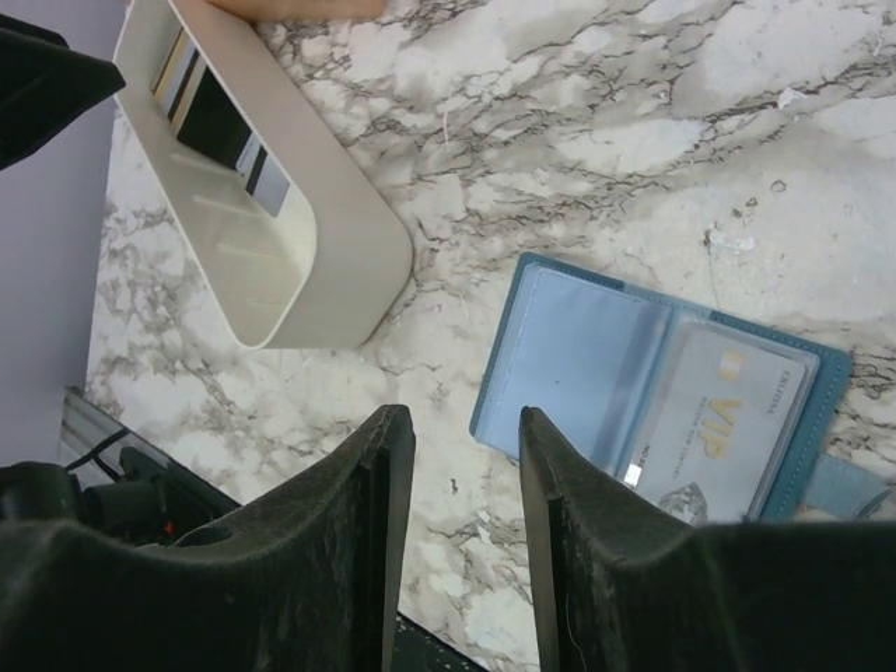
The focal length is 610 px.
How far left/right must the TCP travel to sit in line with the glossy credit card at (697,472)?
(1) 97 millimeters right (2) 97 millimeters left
1

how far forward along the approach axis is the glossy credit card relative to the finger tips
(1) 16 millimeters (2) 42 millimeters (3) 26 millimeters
2

